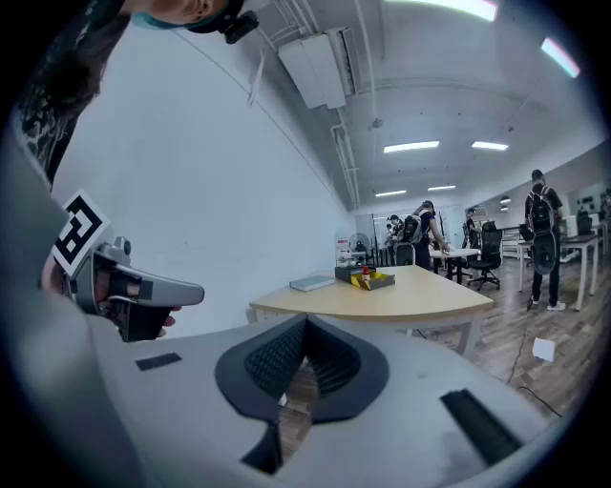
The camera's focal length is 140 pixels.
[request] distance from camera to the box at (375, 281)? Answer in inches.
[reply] 28
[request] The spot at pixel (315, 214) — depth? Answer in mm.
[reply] 1945
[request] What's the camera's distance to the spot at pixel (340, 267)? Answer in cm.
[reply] 107
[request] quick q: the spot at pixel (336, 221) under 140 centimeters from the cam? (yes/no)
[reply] No
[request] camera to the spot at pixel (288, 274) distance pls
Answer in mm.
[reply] 1105
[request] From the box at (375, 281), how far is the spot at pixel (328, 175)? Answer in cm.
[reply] 319
